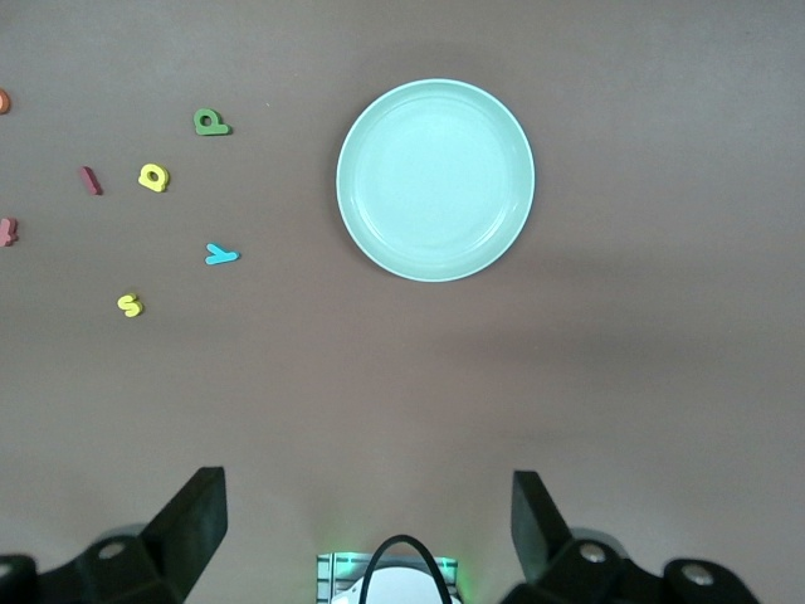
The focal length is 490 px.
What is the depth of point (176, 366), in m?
0.58
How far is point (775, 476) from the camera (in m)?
0.64
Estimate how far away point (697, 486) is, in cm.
64.2
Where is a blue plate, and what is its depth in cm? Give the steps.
Pixel: (434, 179)
Edges: (364, 251), (506, 108)
Size in pixels = √((506 − 364)² + (251 − 108)²) = 202 px
Actual size ≈ 19.8 cm
Distance = focal length × actual size ÷ size in pixels = 490 × 19.8 ÷ 202 = 48.0 cm
